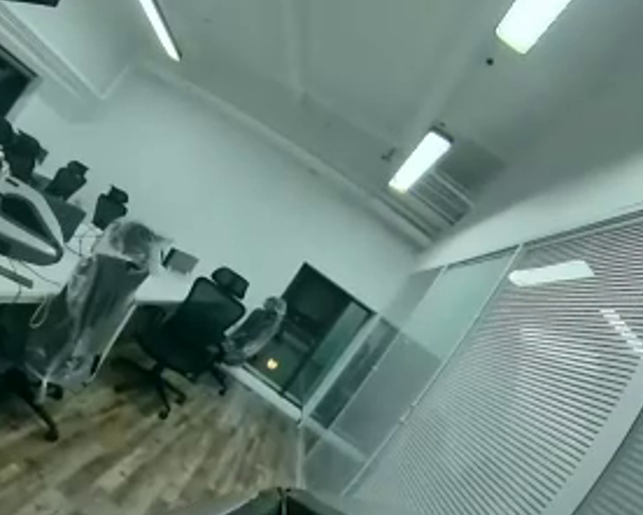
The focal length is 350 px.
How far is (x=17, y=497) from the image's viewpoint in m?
0.937

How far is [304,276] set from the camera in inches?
198.52

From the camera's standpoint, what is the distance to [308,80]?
426.0cm

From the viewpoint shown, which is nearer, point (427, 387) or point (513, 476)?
point (513, 476)

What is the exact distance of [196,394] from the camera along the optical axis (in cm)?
321.3

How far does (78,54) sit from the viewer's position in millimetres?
4068

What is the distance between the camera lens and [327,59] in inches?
149.50

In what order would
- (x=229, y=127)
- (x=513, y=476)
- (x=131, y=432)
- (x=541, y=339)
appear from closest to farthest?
1. (x=513, y=476)
2. (x=541, y=339)
3. (x=131, y=432)
4. (x=229, y=127)

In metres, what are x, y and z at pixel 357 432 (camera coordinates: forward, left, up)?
(2.495, -0.301, -1.343)

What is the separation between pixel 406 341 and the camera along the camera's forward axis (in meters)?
3.023

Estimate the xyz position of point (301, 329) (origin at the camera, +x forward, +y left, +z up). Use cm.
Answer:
(500.4, 28.2, -104.4)

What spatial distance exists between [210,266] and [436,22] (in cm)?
390.5

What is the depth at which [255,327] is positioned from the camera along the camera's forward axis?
363.0 cm

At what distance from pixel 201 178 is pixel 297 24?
2432 mm

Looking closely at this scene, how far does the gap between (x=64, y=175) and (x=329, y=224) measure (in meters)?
3.755

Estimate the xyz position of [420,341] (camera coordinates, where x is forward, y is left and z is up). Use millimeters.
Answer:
(2725, -805, -657)

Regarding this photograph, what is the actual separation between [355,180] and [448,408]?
3.589 m

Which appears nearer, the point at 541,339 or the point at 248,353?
the point at 541,339

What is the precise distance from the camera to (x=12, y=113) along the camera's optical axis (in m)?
3.918

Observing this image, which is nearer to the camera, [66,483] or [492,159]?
[66,483]

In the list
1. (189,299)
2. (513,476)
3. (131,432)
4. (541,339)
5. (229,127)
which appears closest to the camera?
(513,476)

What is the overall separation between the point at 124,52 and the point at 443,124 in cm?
480.4

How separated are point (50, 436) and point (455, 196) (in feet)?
14.551
